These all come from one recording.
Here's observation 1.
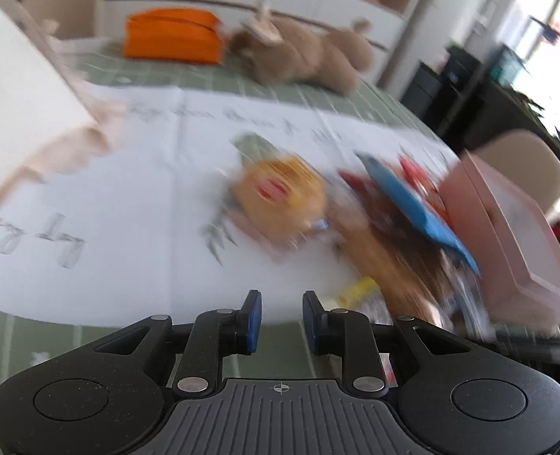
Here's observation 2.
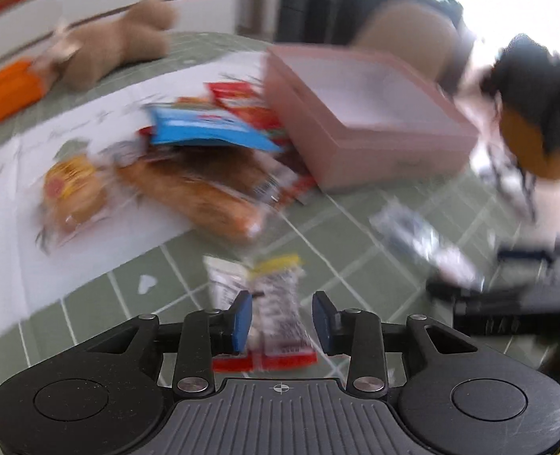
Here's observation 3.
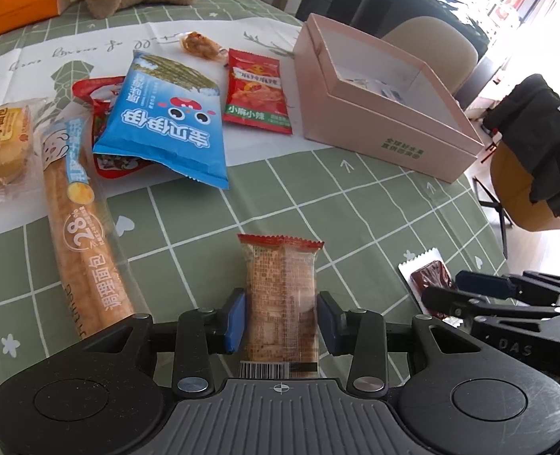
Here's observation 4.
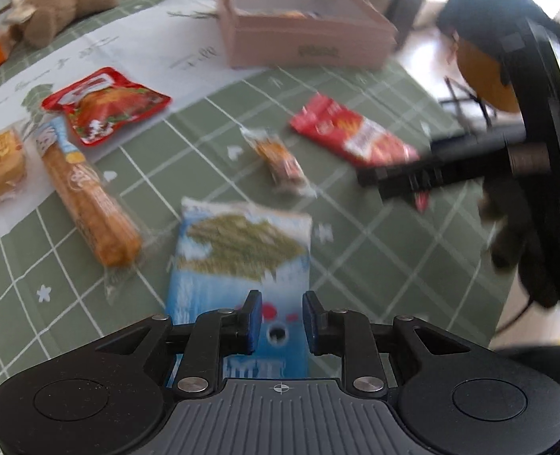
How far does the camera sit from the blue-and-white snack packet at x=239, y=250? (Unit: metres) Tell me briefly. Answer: Around 0.183 metres.
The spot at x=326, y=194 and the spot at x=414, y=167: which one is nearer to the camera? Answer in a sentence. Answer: That's the spot at x=414, y=167.
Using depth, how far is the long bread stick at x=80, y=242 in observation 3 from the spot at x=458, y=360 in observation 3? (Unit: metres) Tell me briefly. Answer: Best guess: 0.157 metres.
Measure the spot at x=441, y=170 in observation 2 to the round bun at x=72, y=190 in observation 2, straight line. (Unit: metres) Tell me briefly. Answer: ~0.356 metres
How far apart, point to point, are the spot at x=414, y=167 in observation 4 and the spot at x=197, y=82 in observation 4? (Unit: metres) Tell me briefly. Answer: Around 0.232 metres.
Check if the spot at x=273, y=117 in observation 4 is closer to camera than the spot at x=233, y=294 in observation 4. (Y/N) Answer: N
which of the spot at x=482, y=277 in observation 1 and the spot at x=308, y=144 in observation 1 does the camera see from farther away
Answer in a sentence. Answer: I think the spot at x=308, y=144 in observation 1.
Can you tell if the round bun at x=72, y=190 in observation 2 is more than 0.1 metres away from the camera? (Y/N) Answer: Y
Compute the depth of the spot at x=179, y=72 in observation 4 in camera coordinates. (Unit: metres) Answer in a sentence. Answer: The camera is 0.283 metres from the spot at x=179, y=72 in observation 4.
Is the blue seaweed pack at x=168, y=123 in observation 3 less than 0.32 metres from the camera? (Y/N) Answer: Y
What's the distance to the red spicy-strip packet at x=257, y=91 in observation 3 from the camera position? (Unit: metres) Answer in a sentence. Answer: The red spicy-strip packet at x=257, y=91 in observation 3 sits about 0.267 metres away.
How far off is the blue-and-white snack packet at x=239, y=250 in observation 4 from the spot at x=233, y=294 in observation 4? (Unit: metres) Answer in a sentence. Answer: I'd say 0.028 metres.
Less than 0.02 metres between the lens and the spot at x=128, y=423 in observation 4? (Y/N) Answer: N
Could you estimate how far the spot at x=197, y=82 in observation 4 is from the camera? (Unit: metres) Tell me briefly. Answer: Approximately 0.277 metres.
